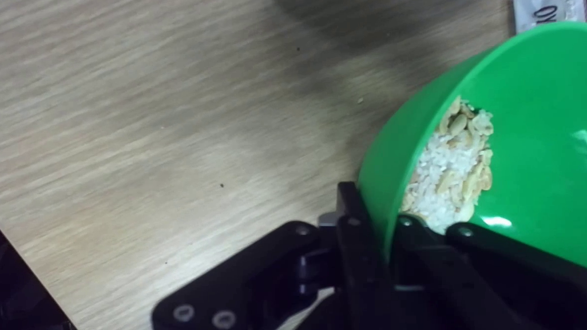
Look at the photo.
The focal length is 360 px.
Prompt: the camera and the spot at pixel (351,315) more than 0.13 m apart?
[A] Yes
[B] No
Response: B

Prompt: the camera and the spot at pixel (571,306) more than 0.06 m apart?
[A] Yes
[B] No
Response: A

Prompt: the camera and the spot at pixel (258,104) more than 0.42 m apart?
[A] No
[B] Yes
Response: A

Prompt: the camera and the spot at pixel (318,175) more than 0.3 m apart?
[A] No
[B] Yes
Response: A

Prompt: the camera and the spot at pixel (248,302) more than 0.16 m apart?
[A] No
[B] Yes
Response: A

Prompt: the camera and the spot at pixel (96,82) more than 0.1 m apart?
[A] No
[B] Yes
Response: B

